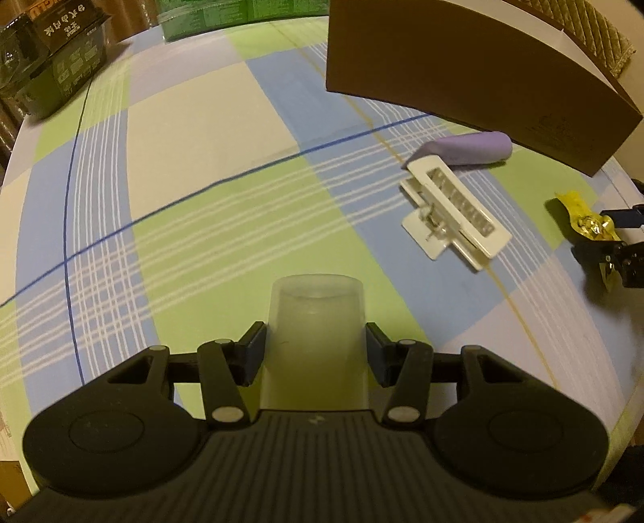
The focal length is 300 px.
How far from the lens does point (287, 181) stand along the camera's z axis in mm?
215

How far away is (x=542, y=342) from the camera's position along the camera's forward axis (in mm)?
169

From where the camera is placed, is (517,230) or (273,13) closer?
(517,230)

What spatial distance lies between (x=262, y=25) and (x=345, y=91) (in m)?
0.225

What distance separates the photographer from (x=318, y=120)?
244 mm

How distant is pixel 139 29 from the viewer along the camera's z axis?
1.136 feet

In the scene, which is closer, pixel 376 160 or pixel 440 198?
pixel 440 198

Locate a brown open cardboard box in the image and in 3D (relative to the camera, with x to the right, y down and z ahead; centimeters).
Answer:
[462, 64], at (12.0, -16.1, 19.3)

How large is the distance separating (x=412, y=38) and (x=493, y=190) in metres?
0.144

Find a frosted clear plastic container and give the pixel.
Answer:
(316, 322)

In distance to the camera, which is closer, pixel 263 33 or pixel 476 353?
pixel 476 353

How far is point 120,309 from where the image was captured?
172 mm

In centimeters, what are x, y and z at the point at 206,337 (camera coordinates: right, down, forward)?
(-6.8, 4.8, 16.9)

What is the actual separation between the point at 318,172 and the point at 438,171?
0.087m

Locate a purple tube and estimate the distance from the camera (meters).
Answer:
[467, 151], 0.208 meters

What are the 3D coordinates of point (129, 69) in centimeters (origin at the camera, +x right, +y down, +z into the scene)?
(-26.2, -26.1, 29.3)

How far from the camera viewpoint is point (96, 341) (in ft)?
0.528

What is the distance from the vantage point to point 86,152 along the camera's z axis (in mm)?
229

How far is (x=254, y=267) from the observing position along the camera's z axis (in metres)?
0.188

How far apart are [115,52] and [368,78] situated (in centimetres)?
43.6
